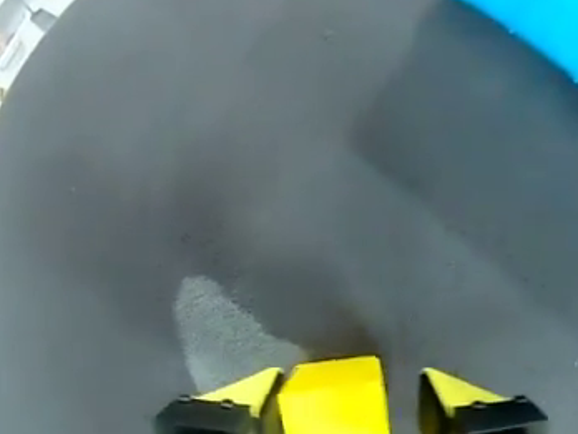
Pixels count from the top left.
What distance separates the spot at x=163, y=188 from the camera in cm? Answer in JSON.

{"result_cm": 14.0}

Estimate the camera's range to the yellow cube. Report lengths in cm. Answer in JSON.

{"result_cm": 8.5}

